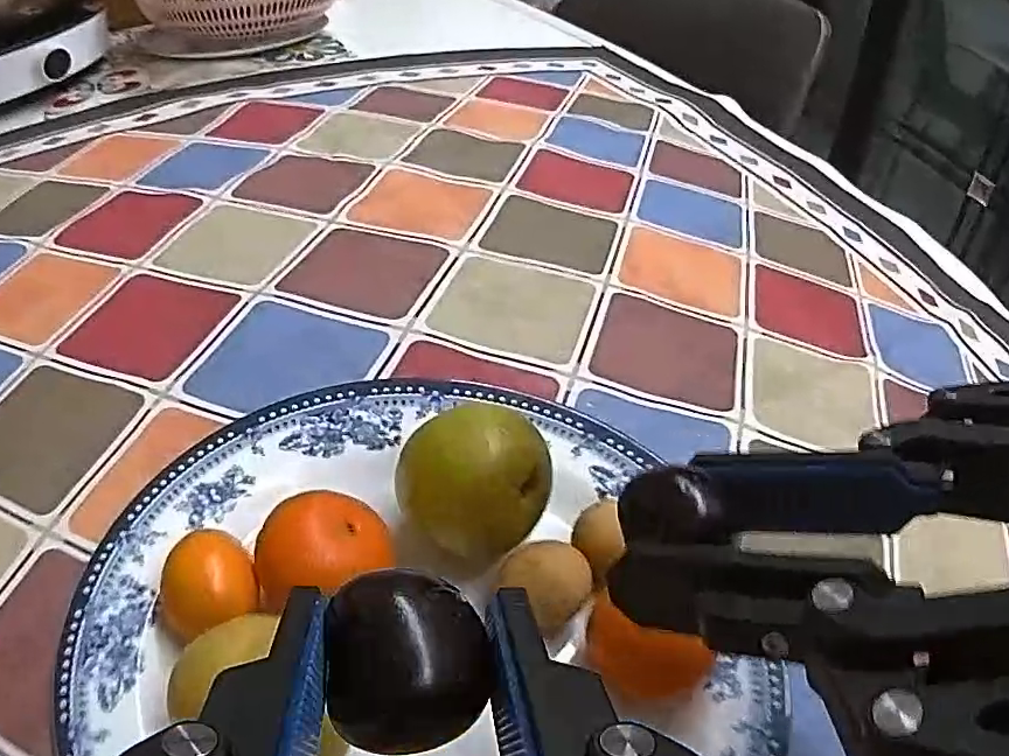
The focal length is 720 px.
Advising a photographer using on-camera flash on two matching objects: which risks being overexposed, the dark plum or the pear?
the dark plum
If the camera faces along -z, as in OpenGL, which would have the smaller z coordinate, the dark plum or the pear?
the pear
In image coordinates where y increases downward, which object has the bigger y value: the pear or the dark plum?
the dark plum
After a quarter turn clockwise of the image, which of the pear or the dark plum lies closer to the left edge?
the dark plum
